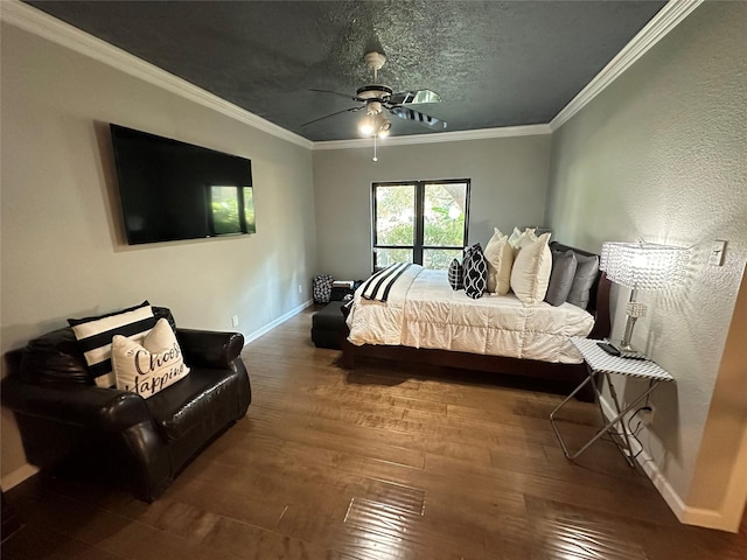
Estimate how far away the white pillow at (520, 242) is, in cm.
285.7
